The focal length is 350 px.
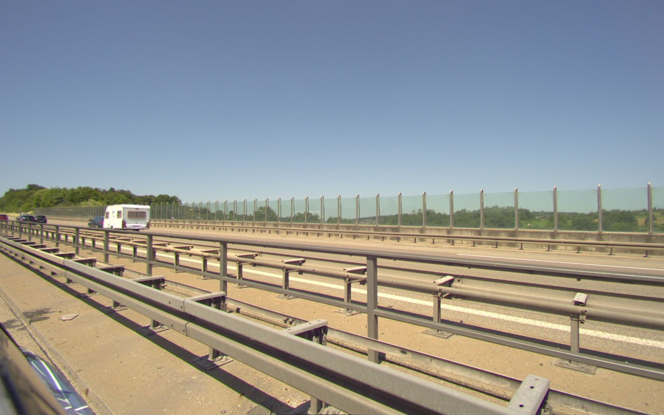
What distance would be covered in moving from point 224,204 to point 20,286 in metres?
35.9

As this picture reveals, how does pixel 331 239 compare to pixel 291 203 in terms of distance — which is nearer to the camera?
pixel 331 239

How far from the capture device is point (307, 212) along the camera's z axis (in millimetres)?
32512

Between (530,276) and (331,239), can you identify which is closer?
(530,276)

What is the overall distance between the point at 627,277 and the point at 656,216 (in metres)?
10.3

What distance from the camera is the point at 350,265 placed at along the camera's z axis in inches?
447

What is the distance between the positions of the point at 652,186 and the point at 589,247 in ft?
12.8

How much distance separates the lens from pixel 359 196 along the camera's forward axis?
28.7m

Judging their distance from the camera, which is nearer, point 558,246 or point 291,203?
point 558,246

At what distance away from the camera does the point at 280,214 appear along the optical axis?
35.2 m

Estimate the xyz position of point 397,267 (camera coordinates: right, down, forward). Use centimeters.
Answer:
(230, 193, 1119)

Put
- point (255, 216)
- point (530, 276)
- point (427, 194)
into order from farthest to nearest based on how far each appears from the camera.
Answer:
1. point (255, 216)
2. point (427, 194)
3. point (530, 276)

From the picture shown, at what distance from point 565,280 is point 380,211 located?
60.7 ft

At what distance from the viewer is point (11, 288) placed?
20.9ft

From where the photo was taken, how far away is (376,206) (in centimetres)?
2740

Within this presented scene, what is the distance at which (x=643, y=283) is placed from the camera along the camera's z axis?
889 centimetres

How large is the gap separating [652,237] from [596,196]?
9.66 ft

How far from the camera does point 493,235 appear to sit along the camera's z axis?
848 inches

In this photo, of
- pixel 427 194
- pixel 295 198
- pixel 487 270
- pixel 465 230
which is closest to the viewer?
pixel 487 270

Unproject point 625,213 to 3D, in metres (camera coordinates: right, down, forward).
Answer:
(15.20, 0.35, 17.60)

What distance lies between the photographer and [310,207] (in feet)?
108

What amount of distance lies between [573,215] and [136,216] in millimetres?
30281

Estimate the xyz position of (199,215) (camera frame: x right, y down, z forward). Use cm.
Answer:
(-1688, 116, 4572)
